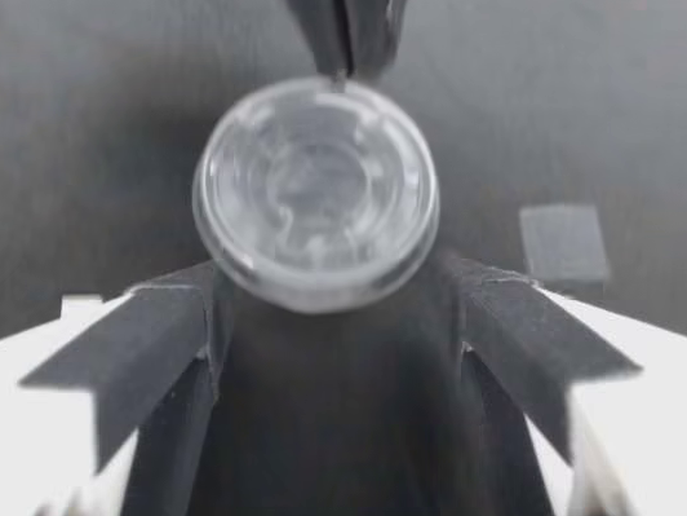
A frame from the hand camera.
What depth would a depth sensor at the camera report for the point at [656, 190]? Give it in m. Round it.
0.18 meters.
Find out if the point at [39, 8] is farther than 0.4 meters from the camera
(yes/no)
No.
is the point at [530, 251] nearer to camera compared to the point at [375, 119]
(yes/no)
No.
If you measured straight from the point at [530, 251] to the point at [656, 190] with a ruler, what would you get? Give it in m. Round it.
0.03 meters.
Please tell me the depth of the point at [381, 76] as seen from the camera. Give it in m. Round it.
0.19 meters.
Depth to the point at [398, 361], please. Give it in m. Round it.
0.17 meters.
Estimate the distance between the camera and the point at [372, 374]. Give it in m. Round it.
0.16 meters.
